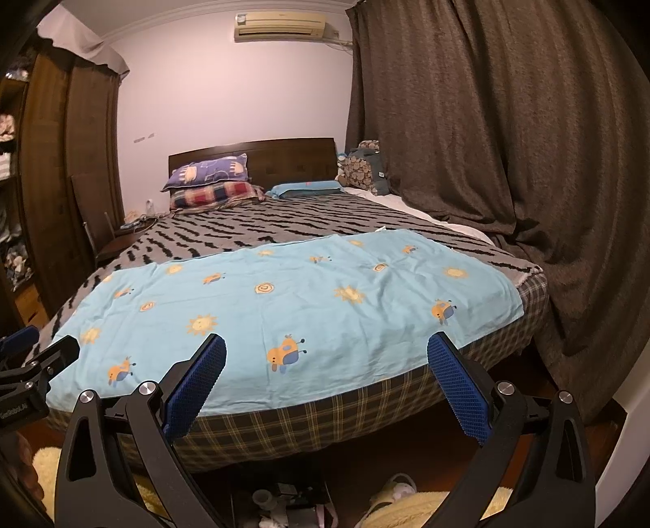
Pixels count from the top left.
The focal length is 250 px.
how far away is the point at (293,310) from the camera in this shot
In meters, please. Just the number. 0.441
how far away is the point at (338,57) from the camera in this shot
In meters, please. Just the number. 1.772
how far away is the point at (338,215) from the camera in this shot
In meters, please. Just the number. 1.219
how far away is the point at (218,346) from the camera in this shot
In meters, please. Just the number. 0.103
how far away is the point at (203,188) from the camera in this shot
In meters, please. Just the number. 1.550
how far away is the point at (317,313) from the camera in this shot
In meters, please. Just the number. 0.428
